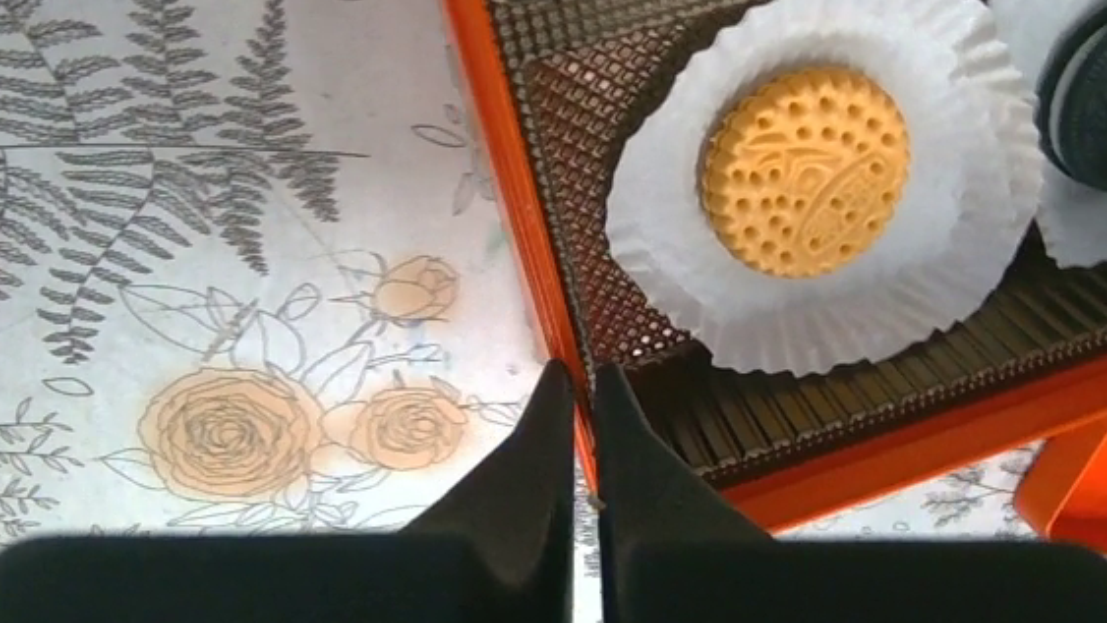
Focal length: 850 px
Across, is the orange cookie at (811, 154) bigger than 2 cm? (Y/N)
Y.
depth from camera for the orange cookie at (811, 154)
181 mm, roughly.
